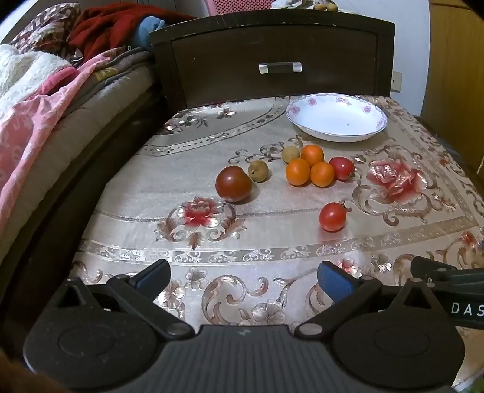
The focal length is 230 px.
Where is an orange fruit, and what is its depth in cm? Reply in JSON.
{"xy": [298, 169], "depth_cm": 26.1}
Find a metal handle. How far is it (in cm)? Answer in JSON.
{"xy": [286, 67], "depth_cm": 38.9}
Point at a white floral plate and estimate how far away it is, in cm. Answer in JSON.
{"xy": [328, 116], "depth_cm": 37.4}
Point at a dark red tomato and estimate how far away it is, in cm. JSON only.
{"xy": [331, 216], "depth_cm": 20.9}
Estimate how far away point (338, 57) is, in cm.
36.9
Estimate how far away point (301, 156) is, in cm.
28.5
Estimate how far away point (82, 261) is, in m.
0.211
